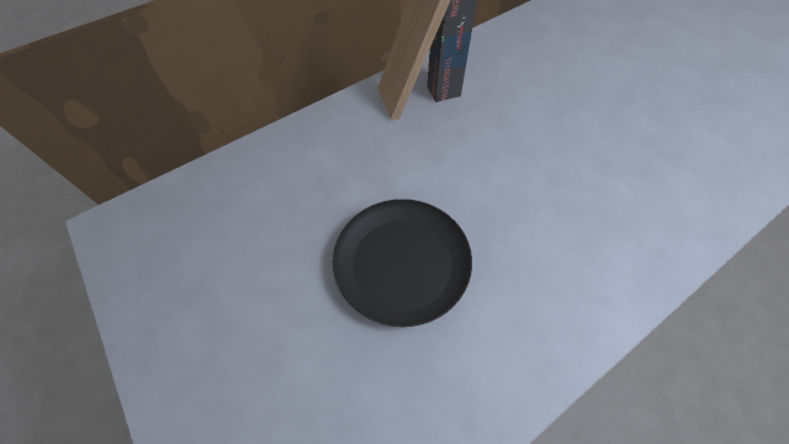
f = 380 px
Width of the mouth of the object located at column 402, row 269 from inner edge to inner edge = 181 mm
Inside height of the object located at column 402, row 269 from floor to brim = 19 mm
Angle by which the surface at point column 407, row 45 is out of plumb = 21°
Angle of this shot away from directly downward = 30°
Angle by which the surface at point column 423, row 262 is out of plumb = 90°
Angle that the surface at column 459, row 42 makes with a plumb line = 0°
